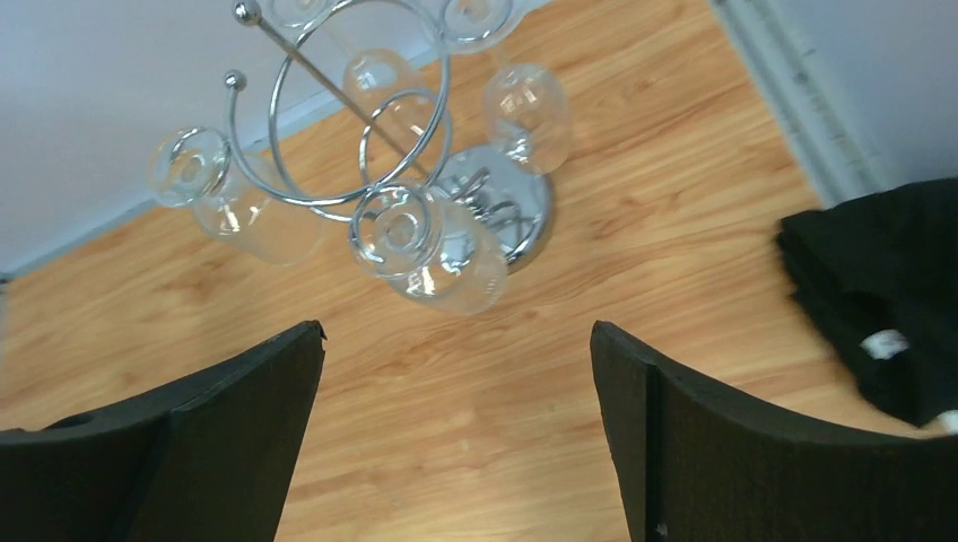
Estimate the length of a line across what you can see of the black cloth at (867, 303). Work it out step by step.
Real span ≈ 14.6 cm
Endpoints: (867, 197), (867, 399)
Span in the image = 399 - 197 = 202 px
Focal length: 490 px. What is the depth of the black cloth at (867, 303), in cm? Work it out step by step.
Distance = focal length * real span / span in the image = 490 * 14.6 / 202 = 35.4 cm
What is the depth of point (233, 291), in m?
0.61
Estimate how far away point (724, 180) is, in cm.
43.2
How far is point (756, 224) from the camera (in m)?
0.41
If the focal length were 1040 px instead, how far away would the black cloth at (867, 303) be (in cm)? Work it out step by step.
Distance = focal length * real span / span in the image = 1040 * 14.6 / 202 = 75.2 cm
